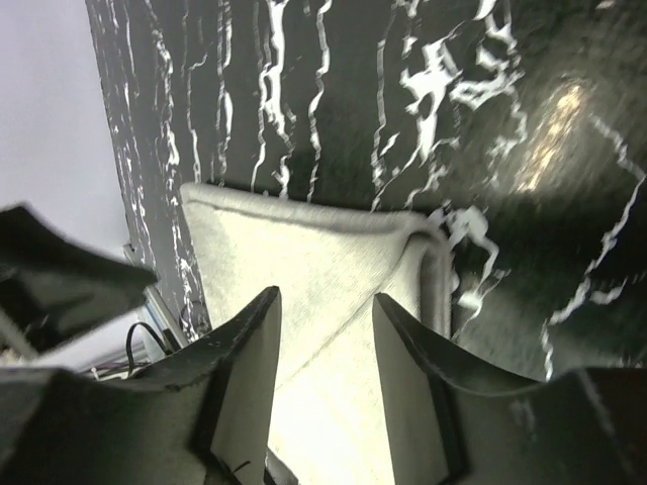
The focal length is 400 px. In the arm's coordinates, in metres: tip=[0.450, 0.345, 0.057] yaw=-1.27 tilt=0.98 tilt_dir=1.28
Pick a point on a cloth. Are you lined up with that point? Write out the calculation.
Cloth: at (329, 257)
Where the gripper would land, going straight down: (390, 270)
Error right in the picture ≈ -0.040 m
Error up in the picture ≈ -0.007 m, after correcting for the viewing angle (in raw pixels, the point is above the landing spot)
Picture right, in the arm's axes = (cos(yaw), sin(yaw)) = (cos(-1.27), sin(-1.27)) = (0.296, -0.955)
Picture up, in the arm's axes = (-sin(yaw), cos(yaw)) = (0.955, 0.296)
Move = error right × picture right + error up × picture up = -0.040 × (0.296, -0.955) + (-0.007) × (0.955, 0.296) = (-0.019, 0.036) m
Target = tip + move = (0.450, 0.345) + (-0.019, 0.036) = (0.431, 0.381) m
Distance to move = √((-0.019)² + 0.036²) = 0.041 m
Lined up (within 0.02 m)? 0.041 ≥ 0.02, so no
